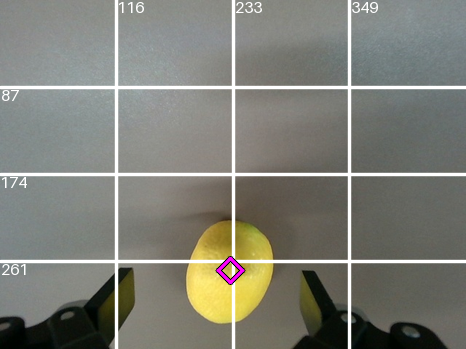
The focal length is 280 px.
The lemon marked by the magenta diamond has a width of 2.3 in.
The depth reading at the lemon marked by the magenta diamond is 7.3 in.
